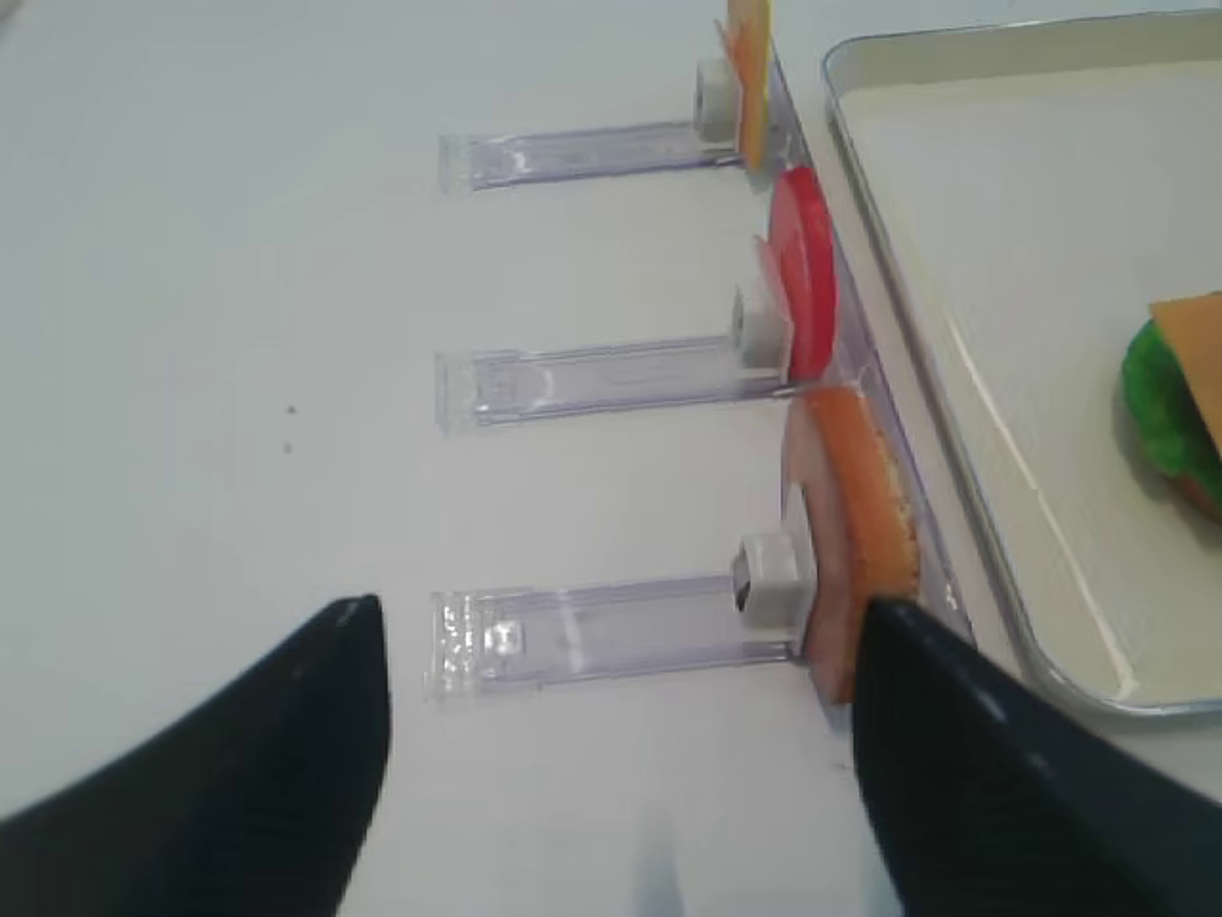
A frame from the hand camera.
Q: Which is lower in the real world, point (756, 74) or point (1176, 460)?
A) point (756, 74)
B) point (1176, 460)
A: B) point (1176, 460)
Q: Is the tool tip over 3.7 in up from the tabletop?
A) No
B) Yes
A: B) Yes
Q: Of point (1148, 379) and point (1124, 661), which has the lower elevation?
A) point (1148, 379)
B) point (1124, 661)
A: B) point (1124, 661)
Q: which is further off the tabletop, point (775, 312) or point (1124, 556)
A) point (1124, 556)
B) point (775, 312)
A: B) point (775, 312)
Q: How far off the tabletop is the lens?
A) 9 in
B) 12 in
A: B) 12 in
